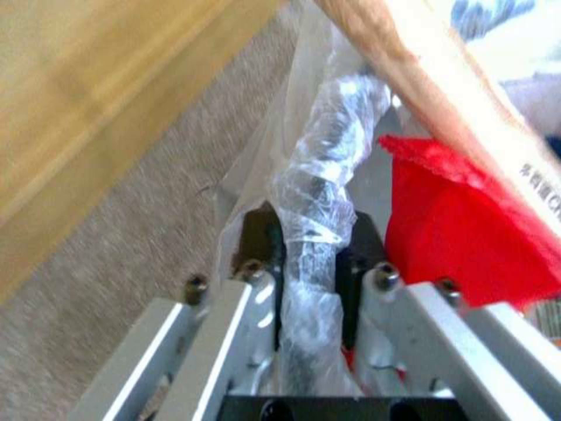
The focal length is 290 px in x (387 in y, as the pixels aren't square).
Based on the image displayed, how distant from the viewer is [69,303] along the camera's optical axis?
0.272 m

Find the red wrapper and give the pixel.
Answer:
(462, 228)

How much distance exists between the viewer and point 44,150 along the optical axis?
0.696 ft

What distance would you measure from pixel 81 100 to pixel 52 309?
0.506 ft

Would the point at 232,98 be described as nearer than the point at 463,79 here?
No

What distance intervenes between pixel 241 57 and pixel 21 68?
221mm

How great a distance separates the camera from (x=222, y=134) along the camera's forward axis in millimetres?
342

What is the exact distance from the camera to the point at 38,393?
0.254 m

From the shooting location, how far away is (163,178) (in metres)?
0.316

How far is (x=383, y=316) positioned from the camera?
89mm

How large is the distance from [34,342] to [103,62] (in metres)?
0.202

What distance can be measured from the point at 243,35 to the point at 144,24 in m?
0.131

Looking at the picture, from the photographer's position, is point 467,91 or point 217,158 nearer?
point 467,91

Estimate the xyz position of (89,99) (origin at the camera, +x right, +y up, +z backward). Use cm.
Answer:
(-15.3, 6.8, -22.7)

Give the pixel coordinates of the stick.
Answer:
[421,76]

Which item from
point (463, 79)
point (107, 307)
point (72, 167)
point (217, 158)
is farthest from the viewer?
point (217, 158)

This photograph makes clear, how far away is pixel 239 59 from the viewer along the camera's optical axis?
0.365m

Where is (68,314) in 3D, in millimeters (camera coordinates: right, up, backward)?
(-203, -74, -270)

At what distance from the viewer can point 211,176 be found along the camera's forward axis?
0.330 meters
